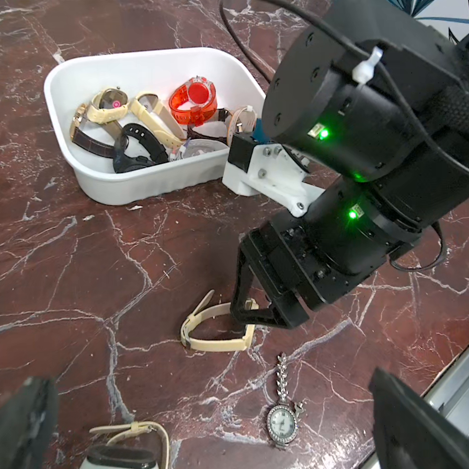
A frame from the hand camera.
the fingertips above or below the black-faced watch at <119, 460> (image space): above
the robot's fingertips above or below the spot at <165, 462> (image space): above
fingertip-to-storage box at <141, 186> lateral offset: left 71 mm
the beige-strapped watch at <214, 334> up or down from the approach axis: down
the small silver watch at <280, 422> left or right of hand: right
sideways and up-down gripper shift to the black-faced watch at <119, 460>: left 62 mm, down 152 mm
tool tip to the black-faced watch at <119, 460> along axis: 58 mm
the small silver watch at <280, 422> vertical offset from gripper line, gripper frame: down 192 mm
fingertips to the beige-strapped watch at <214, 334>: 224 mm
